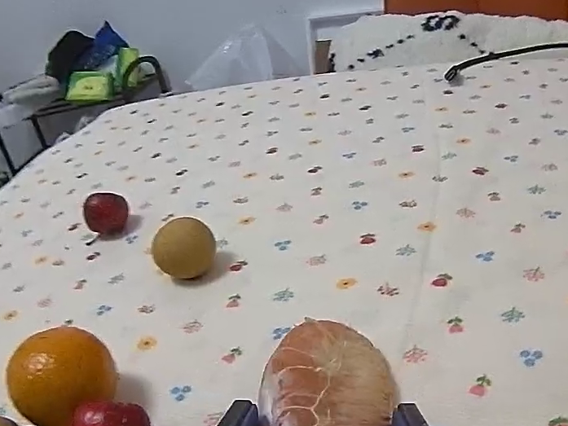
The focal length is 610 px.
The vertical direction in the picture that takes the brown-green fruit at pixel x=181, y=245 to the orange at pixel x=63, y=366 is down.
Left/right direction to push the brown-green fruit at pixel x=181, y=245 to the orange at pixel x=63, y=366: left.
